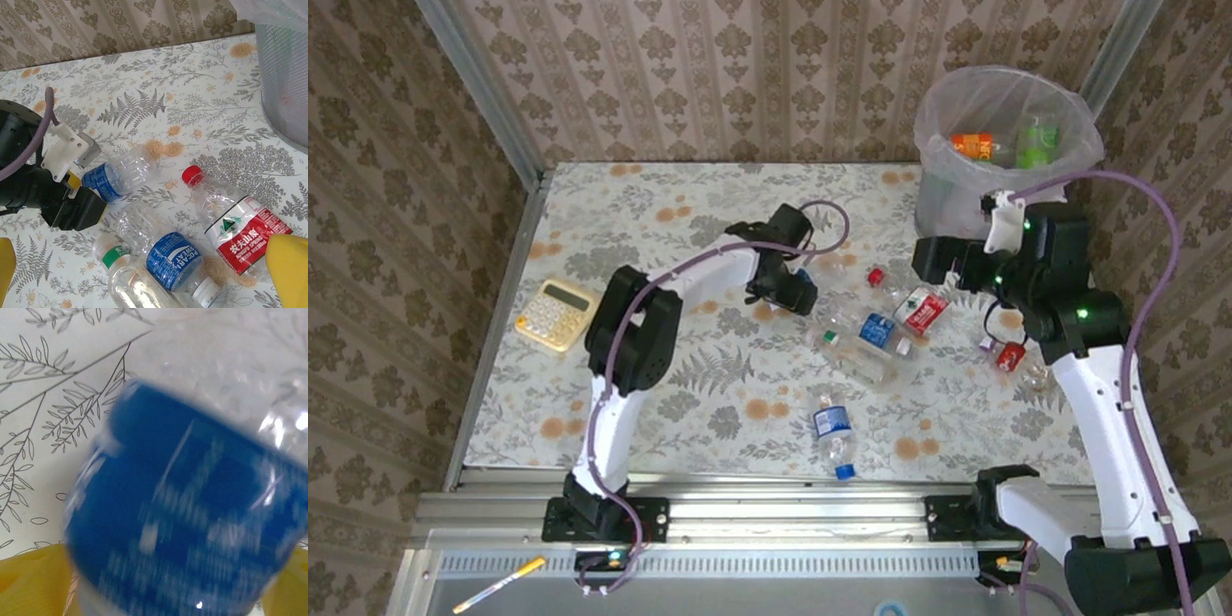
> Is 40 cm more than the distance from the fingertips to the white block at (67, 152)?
yes
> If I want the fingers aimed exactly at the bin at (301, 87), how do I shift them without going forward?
right 17.3 cm and up 2.2 cm
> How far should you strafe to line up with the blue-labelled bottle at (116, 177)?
left 3.3 cm
